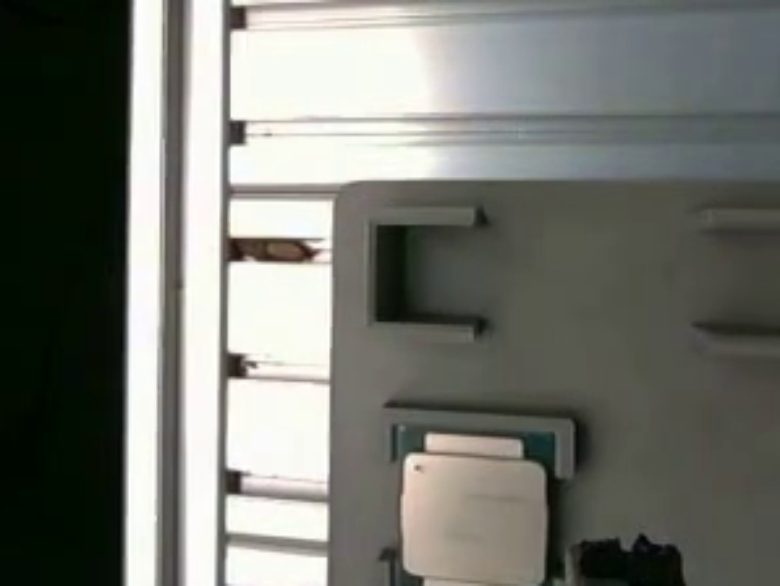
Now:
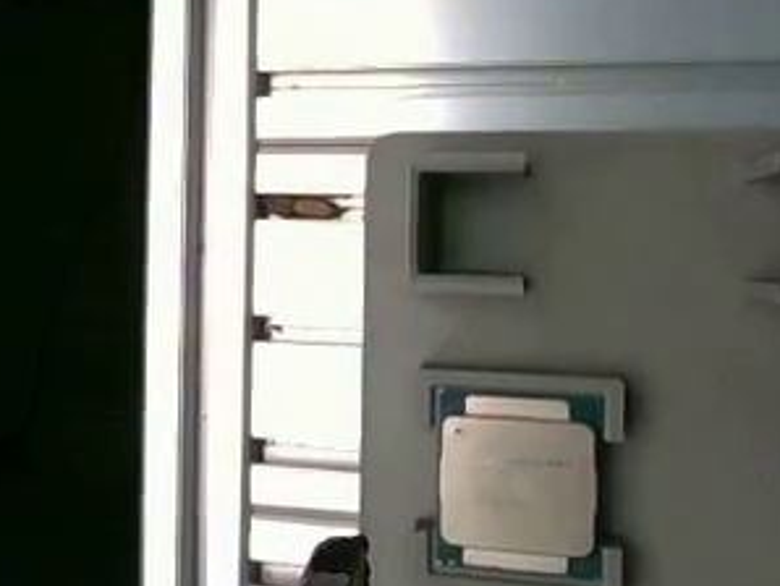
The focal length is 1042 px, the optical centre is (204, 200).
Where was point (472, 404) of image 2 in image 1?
[432, 441]
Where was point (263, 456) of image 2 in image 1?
[239, 487]
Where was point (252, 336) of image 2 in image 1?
[227, 373]
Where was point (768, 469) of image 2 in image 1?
[712, 505]
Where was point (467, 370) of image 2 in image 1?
[427, 409]
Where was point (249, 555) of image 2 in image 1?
[226, 582]
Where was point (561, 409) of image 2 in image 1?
[515, 447]
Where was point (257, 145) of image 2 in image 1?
[231, 190]
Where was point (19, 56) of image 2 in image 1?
[23, 69]
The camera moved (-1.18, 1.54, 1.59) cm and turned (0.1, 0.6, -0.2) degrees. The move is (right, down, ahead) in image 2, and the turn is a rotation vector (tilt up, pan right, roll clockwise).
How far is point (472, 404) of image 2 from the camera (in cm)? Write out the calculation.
In image 1: (432, 441)
Lens distortion: small
Corrected for the turn = (432, 441) rotated by (-0.1, -0.6, 0.2) degrees = (420, 443)
Disparity in x = 420 - 472 = -52 px
Pixels from centre = 420 - 204 = 216 px
Depth = (focal length · move right - pixels from centre · move ahead) / disparity = (1042 · (-1.18) - 216 · 1.59) / (-52) = (-1229.56 - 343.44) / (-52) = -1573 / (-52) = 30.2 cm
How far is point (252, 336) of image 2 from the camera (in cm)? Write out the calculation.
In image 1: (227, 373)
Lens distortion: small
Corrected for the turn = (227, 373) rotated by (-0.1, -0.6, 0.2) degrees = (215, 375)
Disparity in y = 375 - 336 = 39 px
Pixels from centre = 375 - 200 = 175 px
Depth = (focal length · move down - pixels from centre · move ahead) / disparity = (1042 · 1.54 - 175 · 1.59) / 39 = (1604.68 - 278.25) / 39 = 1326.43 / 39 = 34.0 cm
